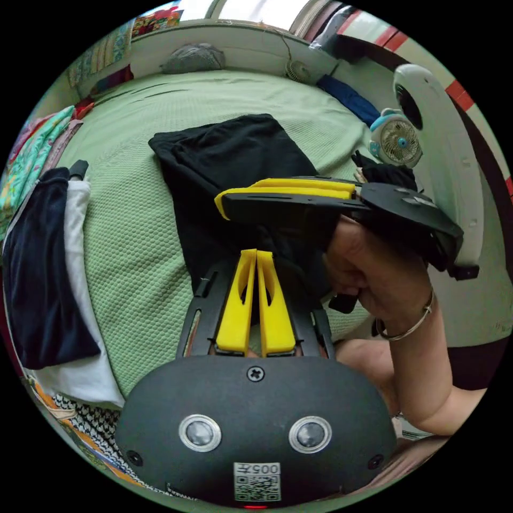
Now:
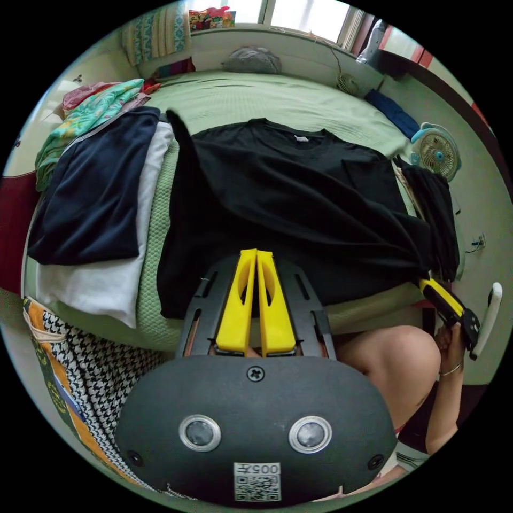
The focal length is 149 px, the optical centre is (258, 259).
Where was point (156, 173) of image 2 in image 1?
[81, 256]
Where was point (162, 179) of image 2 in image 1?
[89, 261]
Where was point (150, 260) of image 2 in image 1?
[112, 352]
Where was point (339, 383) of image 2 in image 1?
on the gripper
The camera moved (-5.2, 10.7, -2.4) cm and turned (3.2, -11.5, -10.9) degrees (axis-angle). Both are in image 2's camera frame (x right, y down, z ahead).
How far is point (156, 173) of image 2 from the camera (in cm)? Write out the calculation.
Match in image 1: (81, 256)
Lens distortion: too large to triangulate
Depth by eye ≈ 19.5 cm
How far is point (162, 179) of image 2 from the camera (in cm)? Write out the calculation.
Match in image 1: (89, 261)
Lens distortion: too large to triangulate
Depth by eye ≈ 21.1 cm
